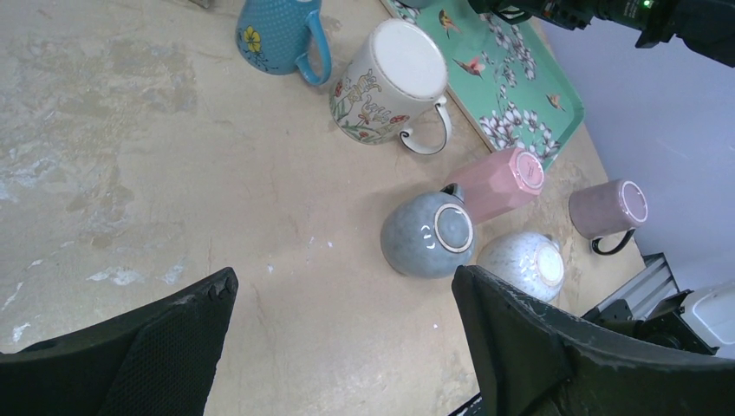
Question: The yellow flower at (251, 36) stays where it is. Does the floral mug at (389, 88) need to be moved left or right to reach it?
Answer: left

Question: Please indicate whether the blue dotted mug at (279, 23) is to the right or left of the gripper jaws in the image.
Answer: left

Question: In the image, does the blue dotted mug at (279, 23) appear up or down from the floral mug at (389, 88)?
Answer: up

